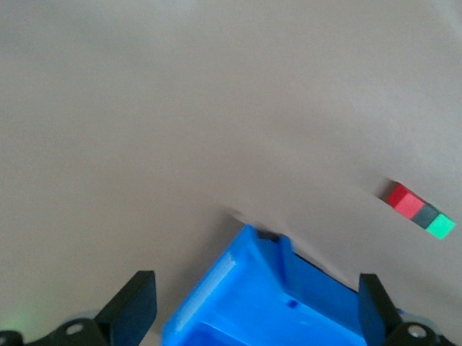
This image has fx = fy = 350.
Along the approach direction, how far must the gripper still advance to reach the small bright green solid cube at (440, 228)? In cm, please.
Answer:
35.4
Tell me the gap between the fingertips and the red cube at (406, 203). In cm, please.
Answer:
40.0
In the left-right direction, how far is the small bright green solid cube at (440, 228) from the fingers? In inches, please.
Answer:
10.0 to the right
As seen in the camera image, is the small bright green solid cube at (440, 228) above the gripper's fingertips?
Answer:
yes
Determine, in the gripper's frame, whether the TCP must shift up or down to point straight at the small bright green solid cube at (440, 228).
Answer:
down
